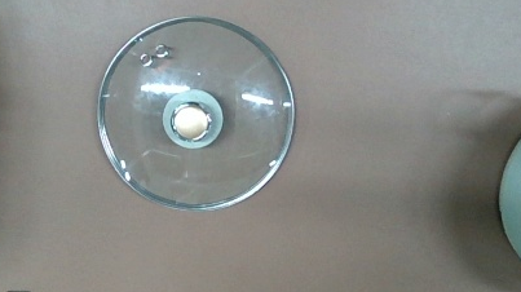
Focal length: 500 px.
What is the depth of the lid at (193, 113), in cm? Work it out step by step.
Real size ~ 24.2 cm
Edge pixels: (98, 113), (294, 113)
Size in the image = 294 - 98 = 196 px
Distance = focal length * real size / size in the image = 500 * 24.2 / 196 = 61.7 cm
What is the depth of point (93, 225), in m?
0.647
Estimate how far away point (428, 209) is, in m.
0.634
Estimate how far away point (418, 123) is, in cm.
61.7
